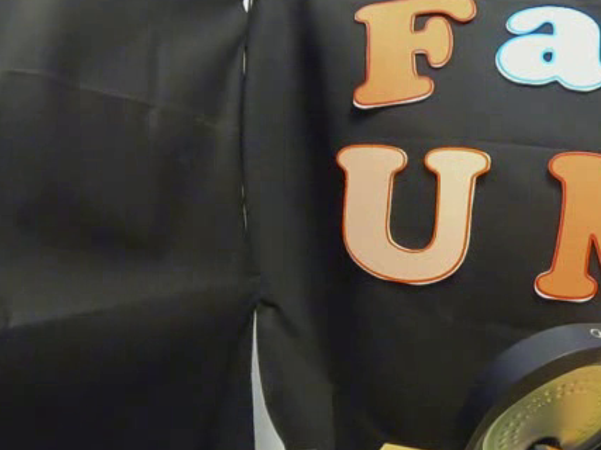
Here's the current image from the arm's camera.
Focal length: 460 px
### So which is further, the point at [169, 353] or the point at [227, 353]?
point at [227, 353]

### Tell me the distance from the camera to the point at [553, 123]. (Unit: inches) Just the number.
28.9

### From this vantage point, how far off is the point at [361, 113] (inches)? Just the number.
36.6

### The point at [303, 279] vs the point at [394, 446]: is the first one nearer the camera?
No.

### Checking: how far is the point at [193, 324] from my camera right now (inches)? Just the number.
33.8

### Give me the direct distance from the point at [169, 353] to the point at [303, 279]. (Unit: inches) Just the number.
14.3

